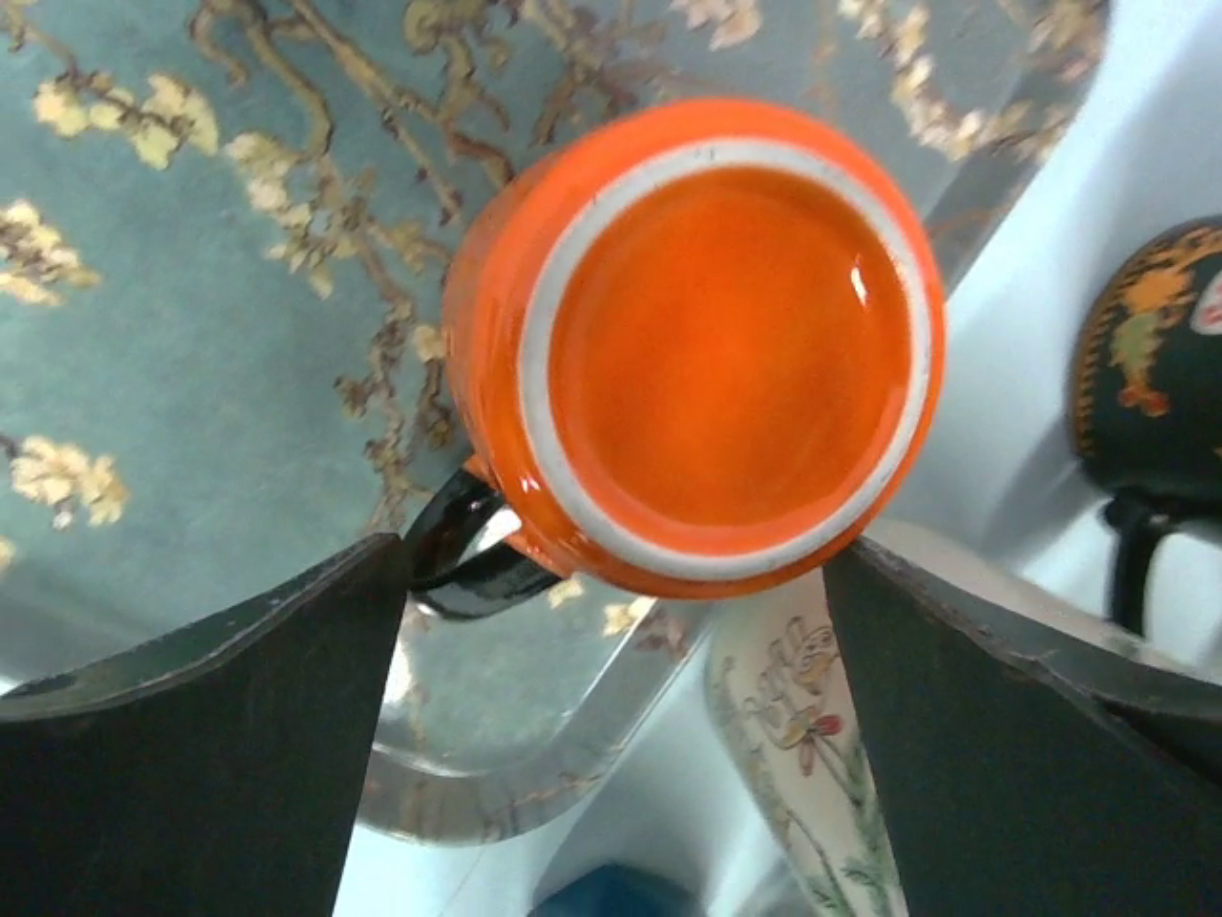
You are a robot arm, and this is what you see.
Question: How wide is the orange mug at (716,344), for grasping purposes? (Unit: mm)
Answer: Maybe 80 mm.

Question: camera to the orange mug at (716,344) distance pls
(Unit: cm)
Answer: Estimated at 11.9 cm.

